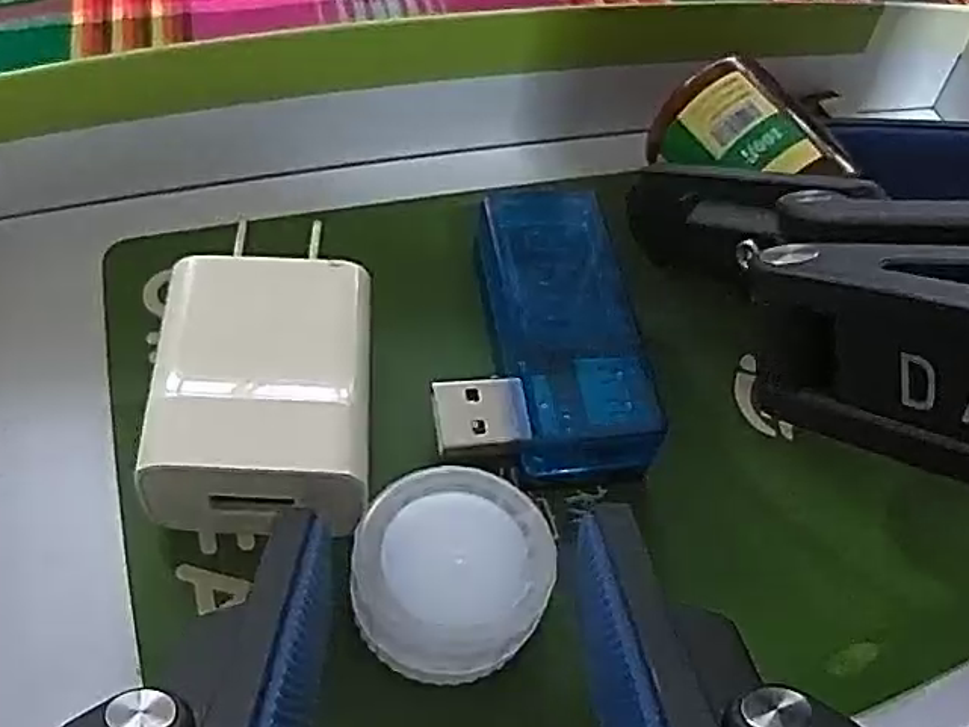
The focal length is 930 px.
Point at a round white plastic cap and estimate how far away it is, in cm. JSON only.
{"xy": [451, 575], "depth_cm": 11.9}
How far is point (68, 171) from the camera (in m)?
0.168
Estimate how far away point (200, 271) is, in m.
0.143
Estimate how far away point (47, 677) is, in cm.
11.9
